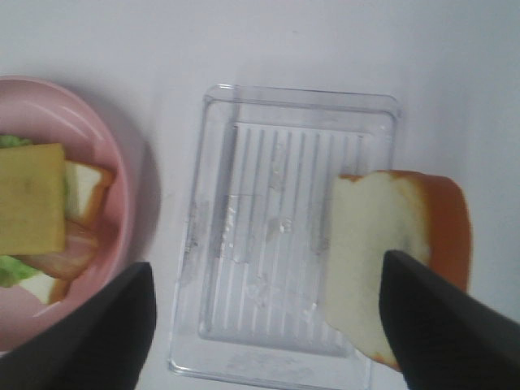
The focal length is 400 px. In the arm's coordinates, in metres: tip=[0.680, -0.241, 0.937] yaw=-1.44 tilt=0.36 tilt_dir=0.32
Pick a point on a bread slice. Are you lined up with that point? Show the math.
Bread slice: pixel (366, 244)
Where the gripper would land: (271, 216)
Gap right in the picture ≈ 0.056 m
Gap up in the picture ≈ -0.007 m
Picture right, in the arm's axes = (cos(yaw), sin(yaw)) = (cos(-1.44), sin(-1.44)) = (0.130, -0.991)
Picture up, in the arm's axes = (-sin(yaw), cos(yaw)) = (0.991, 0.130)
Move = gap right × picture right + gap up × picture up = 0.056 × (0.130, -0.991) + (-0.007) × (0.991, 0.130) = (0.000, -0.056) m
Goal = tip + move = (0.680, -0.241) + (0.000, -0.056) = (0.680, -0.297) m
Distance to move = √(0.000² + (-0.056)²) = 0.056 m
Lined up (within 0.02 m)? 0.056 ≥ 0.02, so no
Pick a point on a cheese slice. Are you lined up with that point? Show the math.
Cheese slice: pixel (32, 199)
Where the gripper would land: (271, 216)
Gap right in the picture ≈ -0.176 m
Gap up in the picture ≈ 0.013 m
Picture right, in the arm's axes = (cos(yaw), sin(yaw)) = (cos(-1.44), sin(-1.44)) = (0.130, -0.991)
Picture up, in the arm's axes = (-sin(yaw), cos(yaw)) = (0.991, 0.130)
Move = gap right × picture right + gap up × picture up = -0.176 × (0.130, -0.991) + 0.013 × (0.991, 0.130) = (-0.010, 0.176) m
Goal = tip + move = (0.680, -0.241) + (-0.010, 0.176) = (0.670, -0.065) m
Distance to move = √((-0.010)² + 0.176²) = 0.176 m
Lined up (within 0.02 m)? 0.176 ≥ 0.02, so no
